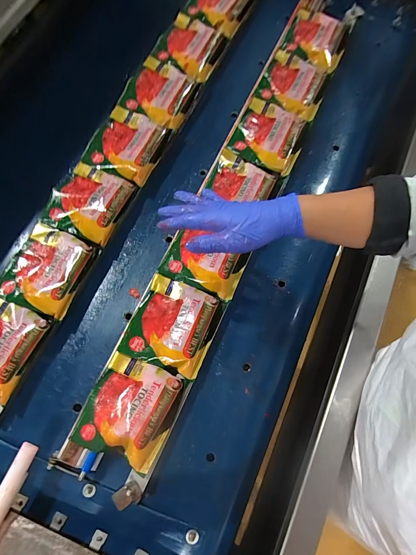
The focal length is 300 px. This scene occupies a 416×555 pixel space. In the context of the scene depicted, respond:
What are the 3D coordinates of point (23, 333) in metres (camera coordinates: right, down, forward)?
(-0.290, 0.096, 0.494)

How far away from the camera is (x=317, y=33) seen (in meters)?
0.78

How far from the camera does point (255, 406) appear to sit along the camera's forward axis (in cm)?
45.3

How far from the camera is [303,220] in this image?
0.35 meters

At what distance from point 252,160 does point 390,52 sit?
52.0 cm

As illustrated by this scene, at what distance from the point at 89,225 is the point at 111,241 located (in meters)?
0.04

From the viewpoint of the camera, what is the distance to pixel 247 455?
423mm

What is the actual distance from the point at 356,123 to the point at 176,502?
2.644ft

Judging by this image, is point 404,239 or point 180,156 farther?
point 180,156

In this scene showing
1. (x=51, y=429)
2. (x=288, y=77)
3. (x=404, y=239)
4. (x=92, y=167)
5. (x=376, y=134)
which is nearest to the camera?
(x=404, y=239)

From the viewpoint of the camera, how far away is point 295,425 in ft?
2.37

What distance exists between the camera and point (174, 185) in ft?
2.13

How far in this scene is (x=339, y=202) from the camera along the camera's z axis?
13.76 inches

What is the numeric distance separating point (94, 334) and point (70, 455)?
0.19 meters

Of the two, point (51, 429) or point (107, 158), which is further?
point (107, 158)

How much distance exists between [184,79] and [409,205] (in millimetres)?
604

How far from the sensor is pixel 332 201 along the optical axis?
0.35 metres

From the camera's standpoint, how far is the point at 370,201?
1.105 feet

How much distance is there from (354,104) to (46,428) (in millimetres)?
888

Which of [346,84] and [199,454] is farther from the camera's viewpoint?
[346,84]

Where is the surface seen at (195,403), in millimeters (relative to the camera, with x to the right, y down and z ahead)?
(-20, 203, 450)

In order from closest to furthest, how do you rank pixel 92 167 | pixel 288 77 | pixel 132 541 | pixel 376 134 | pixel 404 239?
pixel 404 239
pixel 132 541
pixel 92 167
pixel 288 77
pixel 376 134

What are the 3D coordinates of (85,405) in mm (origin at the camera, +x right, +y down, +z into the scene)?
(-180, 194, 434)
